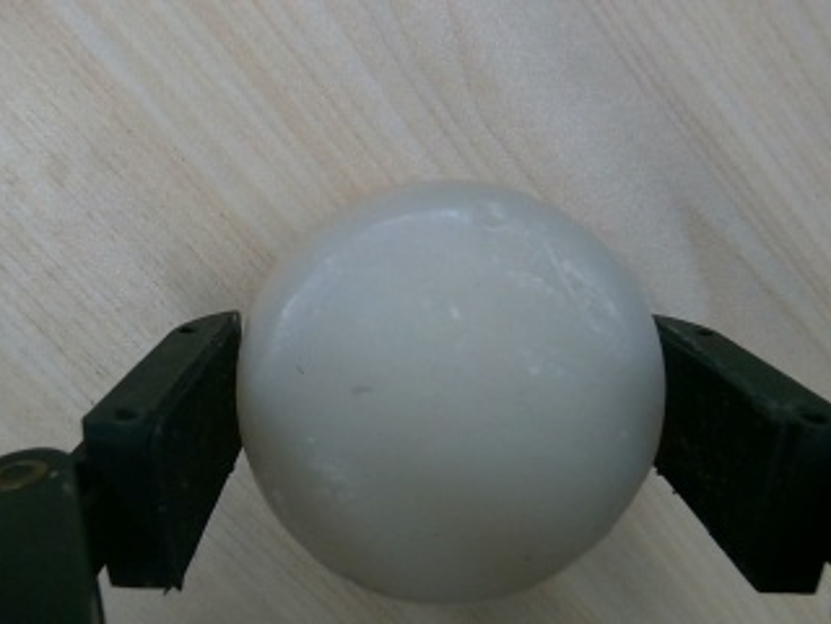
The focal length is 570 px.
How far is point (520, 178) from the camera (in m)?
0.11
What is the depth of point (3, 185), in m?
0.11
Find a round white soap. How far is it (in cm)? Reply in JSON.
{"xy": [453, 383], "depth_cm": 7.5}
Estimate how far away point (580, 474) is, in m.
0.08
